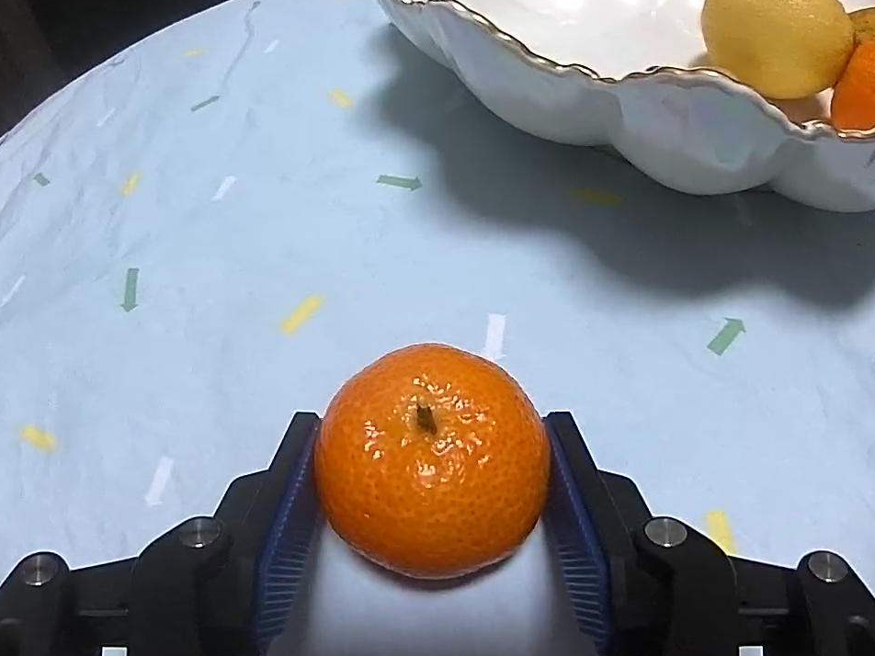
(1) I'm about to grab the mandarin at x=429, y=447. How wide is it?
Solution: About 4.4 cm.
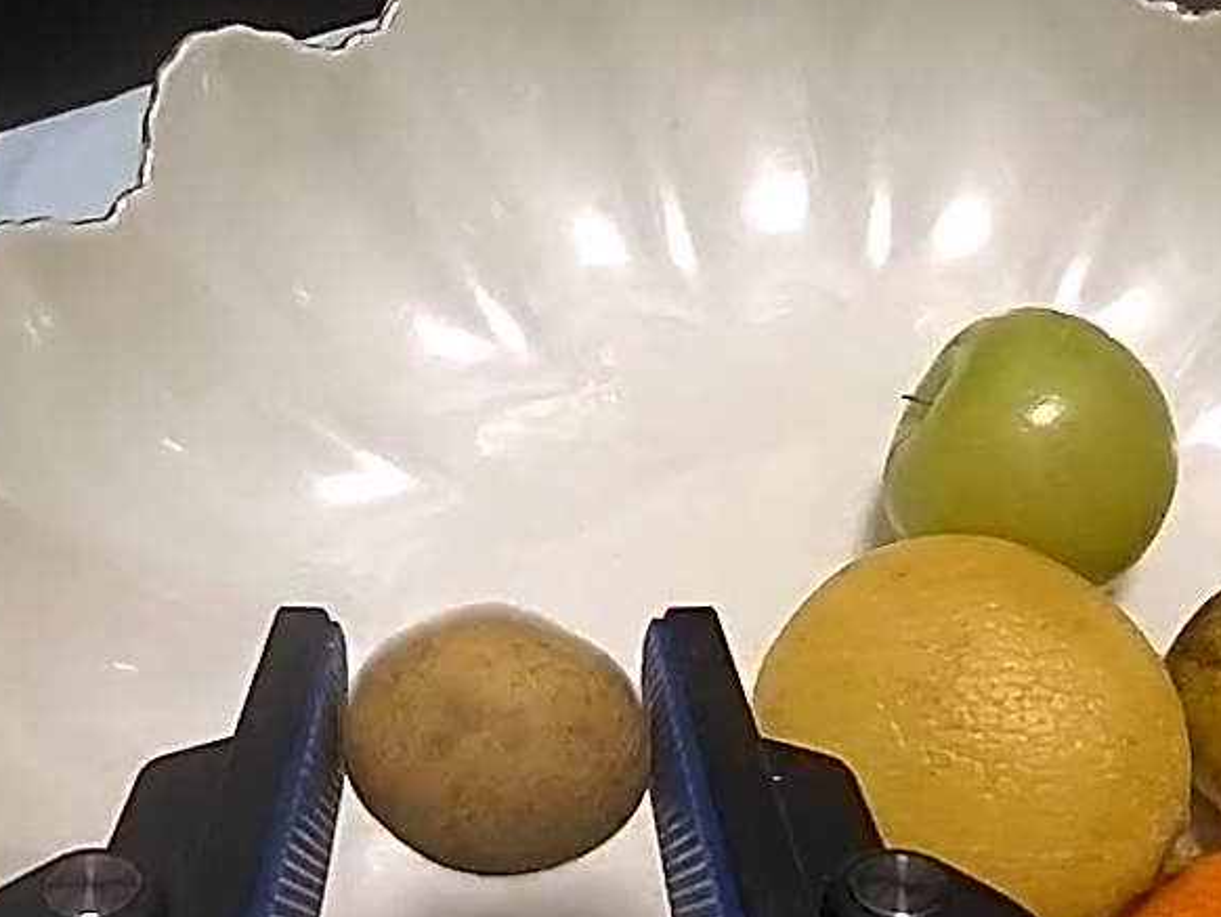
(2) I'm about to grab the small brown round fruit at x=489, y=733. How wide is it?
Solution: About 2.6 cm.
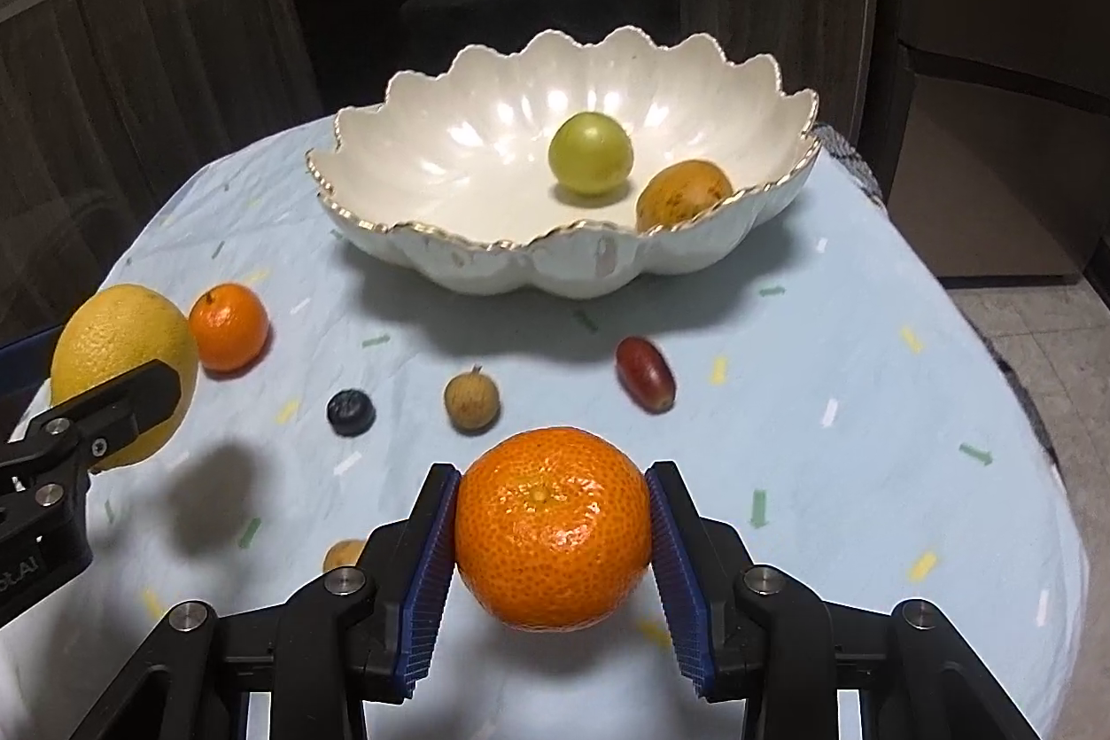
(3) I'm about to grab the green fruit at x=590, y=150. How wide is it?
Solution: About 4.6 cm.
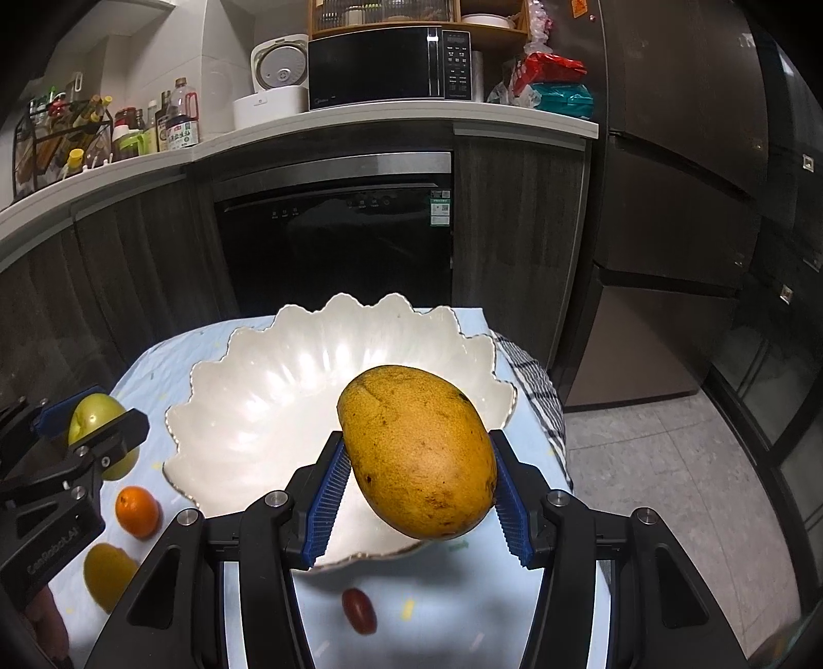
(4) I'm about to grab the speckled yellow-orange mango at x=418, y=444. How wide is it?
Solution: About 4.4 cm.
